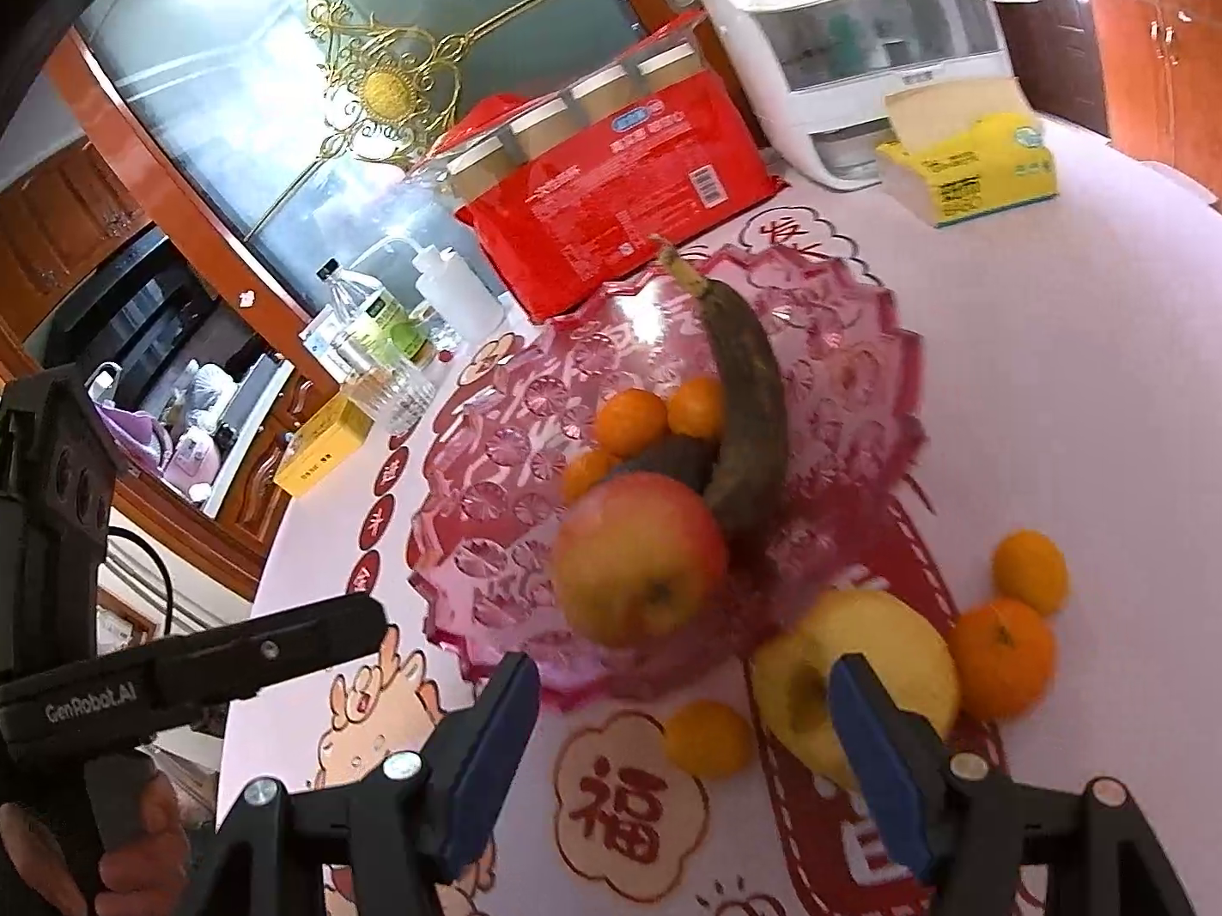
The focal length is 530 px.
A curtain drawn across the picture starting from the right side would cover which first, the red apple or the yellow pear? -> The yellow pear.
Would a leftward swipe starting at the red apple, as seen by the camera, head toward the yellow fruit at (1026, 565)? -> No.
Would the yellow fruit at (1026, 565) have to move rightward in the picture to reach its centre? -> No.
